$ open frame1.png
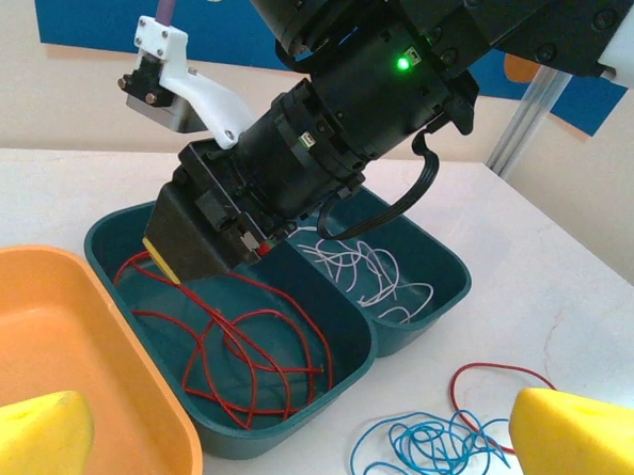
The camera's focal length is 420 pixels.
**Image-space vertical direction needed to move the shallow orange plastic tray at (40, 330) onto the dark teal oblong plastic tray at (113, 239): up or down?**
up

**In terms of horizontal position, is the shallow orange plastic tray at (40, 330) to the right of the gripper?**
no

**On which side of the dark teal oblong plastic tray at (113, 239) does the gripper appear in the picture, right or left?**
right

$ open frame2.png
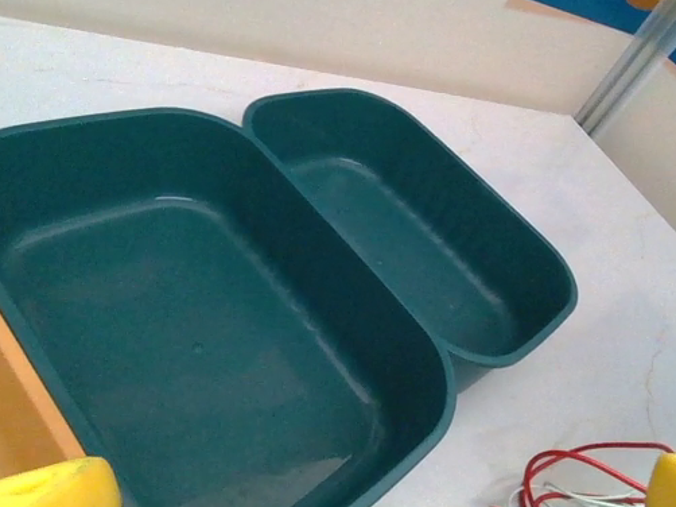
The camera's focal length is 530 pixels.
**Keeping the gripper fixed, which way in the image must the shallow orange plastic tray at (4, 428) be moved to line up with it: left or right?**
right

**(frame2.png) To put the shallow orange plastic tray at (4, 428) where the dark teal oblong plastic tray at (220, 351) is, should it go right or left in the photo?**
right

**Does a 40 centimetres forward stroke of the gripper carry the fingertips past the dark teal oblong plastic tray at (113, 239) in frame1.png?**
yes

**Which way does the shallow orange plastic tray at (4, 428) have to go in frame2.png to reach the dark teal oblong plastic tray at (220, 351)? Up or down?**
up

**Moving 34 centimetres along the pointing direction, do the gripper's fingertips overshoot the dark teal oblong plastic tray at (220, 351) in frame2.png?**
yes

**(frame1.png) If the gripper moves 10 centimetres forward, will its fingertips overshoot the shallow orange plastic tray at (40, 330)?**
no

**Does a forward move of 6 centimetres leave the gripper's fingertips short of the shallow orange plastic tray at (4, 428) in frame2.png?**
yes

